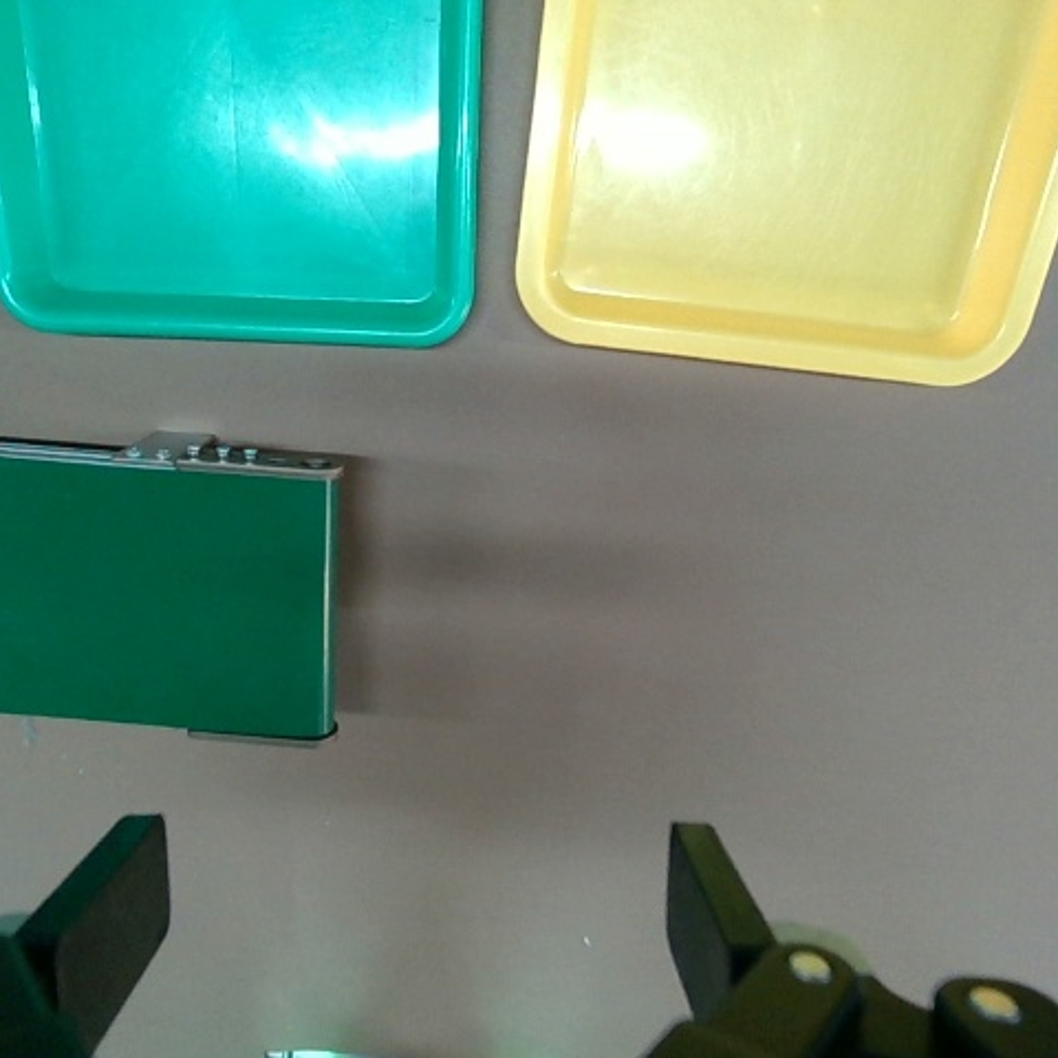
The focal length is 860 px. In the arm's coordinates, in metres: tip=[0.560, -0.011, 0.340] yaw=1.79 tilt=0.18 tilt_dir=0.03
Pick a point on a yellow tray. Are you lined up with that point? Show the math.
Yellow tray: at (812, 186)
Where the gripper would land: (477, 462)
Gap right in the picture ≈ 0.174 m
Gap up in the picture ≈ 0.147 m
Picture right, in the arm's axes = (cos(yaw), sin(yaw)) = (cos(1.79), sin(1.79)) = (-0.217, 0.976)
Picture up, in the arm's axes = (-sin(yaw), cos(yaw)) = (-0.976, -0.217)
Move = gap right * picture right + gap up * picture up = 0.174 * (-0.217, 0.976) + 0.147 * (-0.976, -0.217) = (-0.181, 0.138) m
Goal = tip + move = (0.560, -0.011) + (-0.181, 0.138) = (0.379, 0.127) m
Distance to move = sqrt((-0.181)^2 + 0.138^2) = 0.228 m
Lined up (within 0.02 m)? 0.228 >= 0.02, so no
